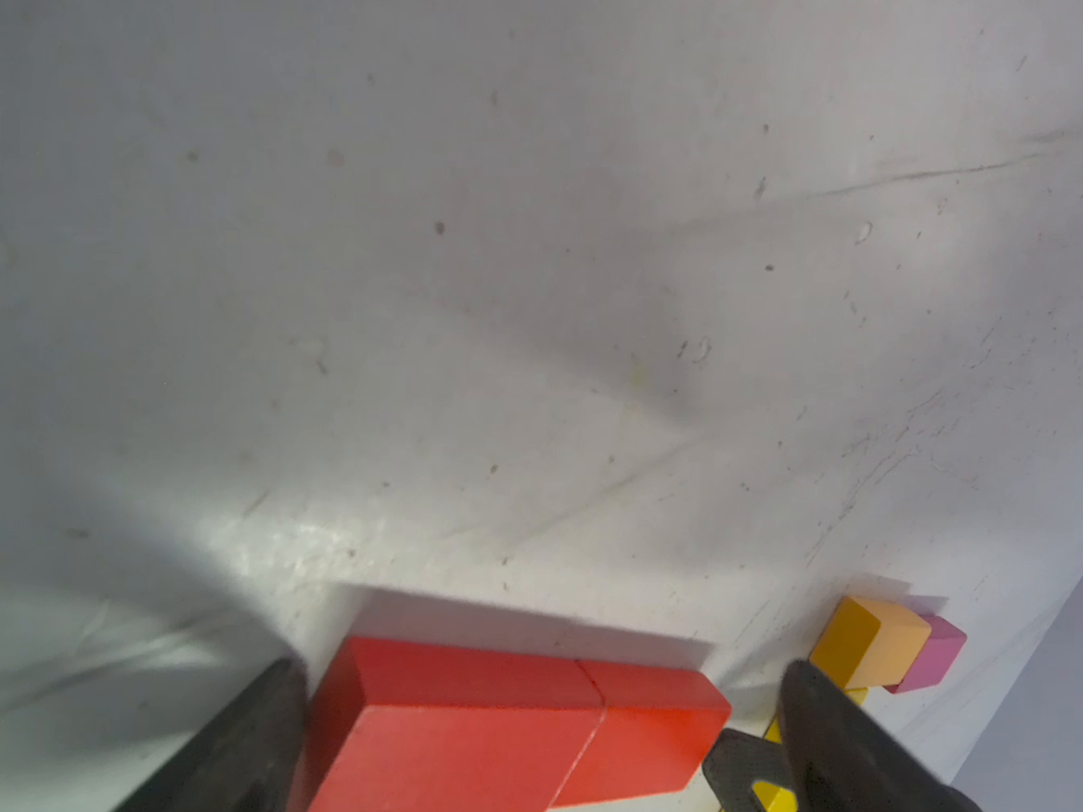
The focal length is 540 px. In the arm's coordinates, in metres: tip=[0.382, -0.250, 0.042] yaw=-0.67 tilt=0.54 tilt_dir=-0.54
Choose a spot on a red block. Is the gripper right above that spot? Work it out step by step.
Red block: pixel (664, 718)
Going straight down, the gripper lands at: (490, 601)
Offset right in the picture: about 0.040 m
Offset up in the picture: about -0.045 m
Picture right, in the arm's axes = (cos(yaw), sin(yaw)) = (cos(-0.67), sin(-0.67)) = (0.784, -0.621)
Picture up, in the arm's axes = (-sin(yaw), cos(yaw)) = (0.621, 0.784)
Move = offset right * picture right + offset up * picture up = 0.040 * (0.784, -0.621) + (-0.045) * (0.621, 0.784) = (0.003, -0.060) m
Target = tip + move = (0.382, -0.250) + (0.003, -0.060) = (0.385, -0.310) m
Distance to move = sqrt(0.003^2 + (-0.060)^2) = 0.060 m
Lined up (within 0.02 m)? 0.060 >= 0.02, so no
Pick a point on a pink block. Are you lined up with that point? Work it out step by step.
Pink block: pixel (937, 654)
Going straight down, the gripper lands at: (490, 601)
Offset right in the picture: about 0.216 m
Offset up in the picture: about -0.123 m
Picture right, in the arm's axes = (cos(yaw), sin(yaw)) = (cos(-0.67), sin(-0.67)) = (0.784, -0.621)
Picture up, in the arm's axes = (-sin(yaw), cos(yaw)) = (0.621, 0.784)
Move = offset right * picture right + offset up * picture up = 0.216 * (0.784, -0.621) + (-0.123) * (0.621, 0.784) = (0.093, -0.231) m
Target = tip + move = (0.382, -0.250) + (0.093, -0.231) = (0.475, -0.481) m
Distance to move = sqrt(0.093^2 + (-0.231)^2) = 0.249 m
Lined up (within 0.02 m)? 0.249 >= 0.02, so no
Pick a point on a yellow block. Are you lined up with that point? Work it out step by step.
Yellow block: pixel (873, 641)
Going straight down, the gripper lands at: (490, 601)
Offset right in the picture: about 0.145 m
Offset up in the picture: about -0.077 m
Picture right, in the arm's axes = (cos(yaw), sin(yaw)) = (cos(-0.67), sin(-0.67)) = (0.784, -0.621)
Picture up, in the arm's axes = (-sin(yaw), cos(yaw)) = (0.621, 0.784)
Move = offset right * picture right + offset up * picture up = 0.145 * (0.784, -0.621) + (-0.077) * (0.621, 0.784) = (0.066, -0.150) m
Target = tip + move = (0.382, -0.250) + (0.066, -0.150) = (0.448, -0.400) m
Distance to move = sqrt(0.066^2 + (-0.150)^2) = 0.164 m
Lined up (within 0.02 m)? 0.164 >= 0.02, so no
